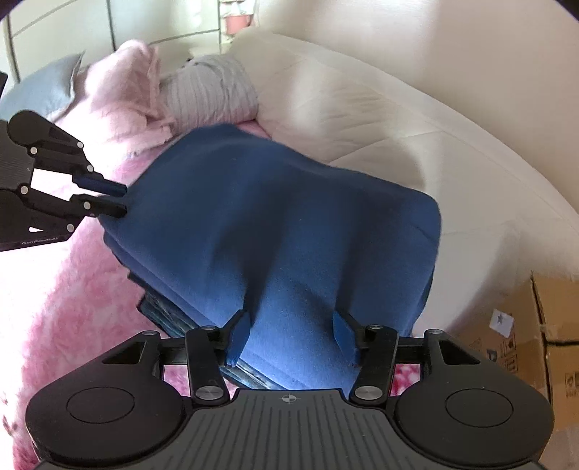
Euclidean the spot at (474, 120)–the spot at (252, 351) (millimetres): 481
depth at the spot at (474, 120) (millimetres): 347
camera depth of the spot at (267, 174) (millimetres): 235
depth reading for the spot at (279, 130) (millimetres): 630
